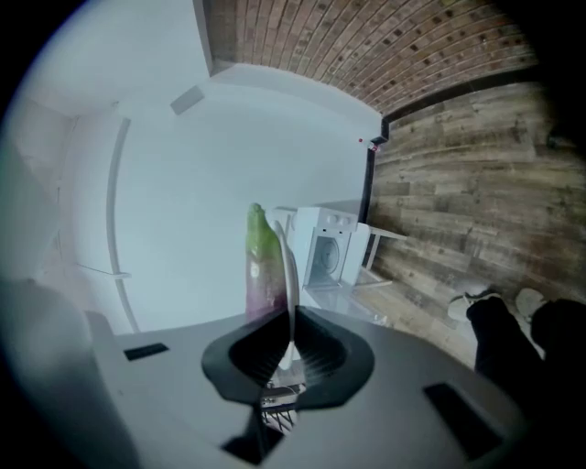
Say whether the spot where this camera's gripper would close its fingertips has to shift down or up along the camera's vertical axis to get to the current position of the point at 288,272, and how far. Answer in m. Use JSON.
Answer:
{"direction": "up", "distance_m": 0.022}

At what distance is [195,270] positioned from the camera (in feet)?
2.717

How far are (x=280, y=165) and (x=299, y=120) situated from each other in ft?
1.272

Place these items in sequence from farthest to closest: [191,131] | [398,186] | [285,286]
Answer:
[398,186] → [191,131] → [285,286]

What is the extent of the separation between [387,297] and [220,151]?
4.995 ft

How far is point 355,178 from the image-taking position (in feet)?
3.427

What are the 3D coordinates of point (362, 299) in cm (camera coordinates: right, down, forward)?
(60.1, 58.0, 107.9)

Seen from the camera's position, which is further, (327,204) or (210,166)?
(327,204)

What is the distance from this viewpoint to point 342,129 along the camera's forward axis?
906 millimetres

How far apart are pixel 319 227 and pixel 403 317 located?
0.849 meters

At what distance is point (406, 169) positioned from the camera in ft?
2.562

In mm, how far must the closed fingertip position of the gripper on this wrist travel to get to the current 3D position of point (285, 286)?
11

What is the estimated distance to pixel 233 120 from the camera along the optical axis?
2.356ft

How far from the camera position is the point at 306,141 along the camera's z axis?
878 mm

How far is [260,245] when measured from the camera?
11.0cm

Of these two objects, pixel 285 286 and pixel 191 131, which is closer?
pixel 285 286

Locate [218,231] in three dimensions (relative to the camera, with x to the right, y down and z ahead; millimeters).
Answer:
(-489, -18, 832)

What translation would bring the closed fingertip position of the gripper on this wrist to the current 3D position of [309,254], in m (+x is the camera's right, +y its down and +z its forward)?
(0.087, 0.047, 0.569)

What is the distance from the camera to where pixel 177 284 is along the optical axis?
79.9cm

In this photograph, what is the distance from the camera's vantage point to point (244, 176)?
81.4 cm

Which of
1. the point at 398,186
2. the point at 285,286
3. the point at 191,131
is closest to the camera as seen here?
the point at 285,286

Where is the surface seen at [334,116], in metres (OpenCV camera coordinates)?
(0.296, -0.851, 0.805)

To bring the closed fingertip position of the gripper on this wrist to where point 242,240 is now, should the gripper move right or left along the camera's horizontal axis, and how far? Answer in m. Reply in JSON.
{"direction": "left", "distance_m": 0.337}

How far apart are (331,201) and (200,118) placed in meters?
1.112

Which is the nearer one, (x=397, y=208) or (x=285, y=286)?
(x=285, y=286)

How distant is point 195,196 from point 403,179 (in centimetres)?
141.9

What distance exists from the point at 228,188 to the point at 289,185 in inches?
15.79
